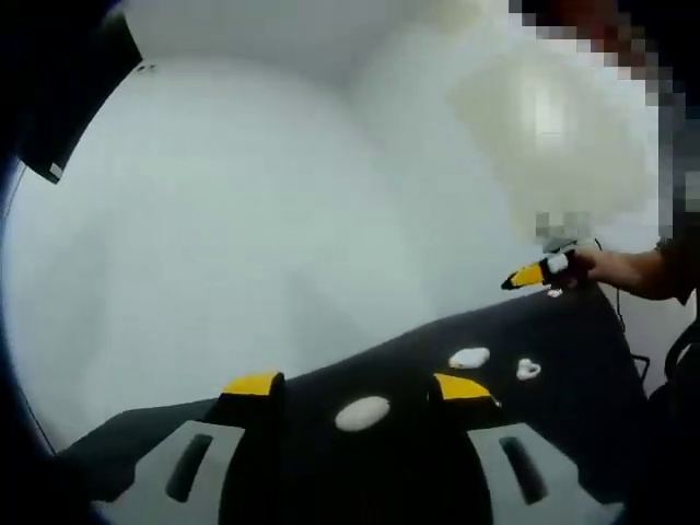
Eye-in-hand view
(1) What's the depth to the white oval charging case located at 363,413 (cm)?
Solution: 20.3 cm.
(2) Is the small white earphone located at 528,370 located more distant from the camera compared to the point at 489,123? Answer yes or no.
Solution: No.
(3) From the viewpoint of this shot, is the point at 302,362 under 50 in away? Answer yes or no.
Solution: Yes.
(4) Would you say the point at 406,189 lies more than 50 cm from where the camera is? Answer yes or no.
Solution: Yes.
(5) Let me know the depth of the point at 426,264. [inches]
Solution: 41.2 in.
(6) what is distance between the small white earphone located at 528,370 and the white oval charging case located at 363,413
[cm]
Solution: 18.3 cm.
